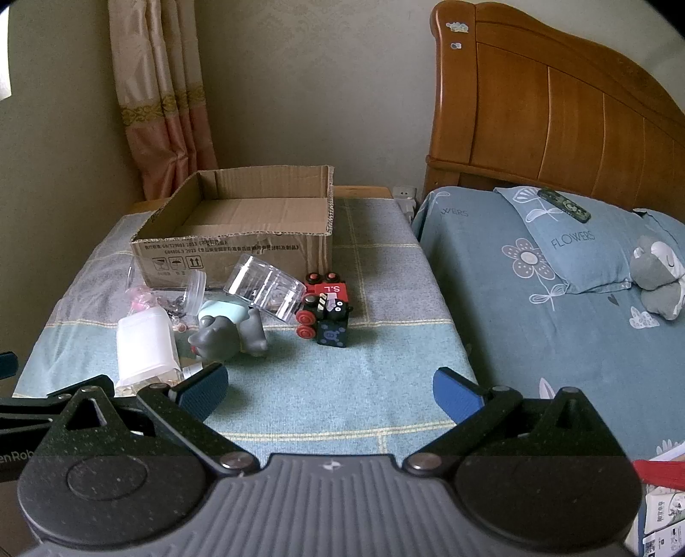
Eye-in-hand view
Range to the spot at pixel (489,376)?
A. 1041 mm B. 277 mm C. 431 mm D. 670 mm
C. 431 mm
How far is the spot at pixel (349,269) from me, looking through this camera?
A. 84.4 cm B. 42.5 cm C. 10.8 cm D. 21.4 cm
B. 42.5 cm
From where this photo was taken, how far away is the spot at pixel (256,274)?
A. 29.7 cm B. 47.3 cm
A. 29.7 cm
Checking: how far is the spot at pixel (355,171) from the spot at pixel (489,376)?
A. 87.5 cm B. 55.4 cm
A. 87.5 cm
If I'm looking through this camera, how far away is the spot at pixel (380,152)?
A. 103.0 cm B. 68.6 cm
A. 103.0 cm
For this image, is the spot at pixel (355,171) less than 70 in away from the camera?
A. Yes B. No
A. Yes
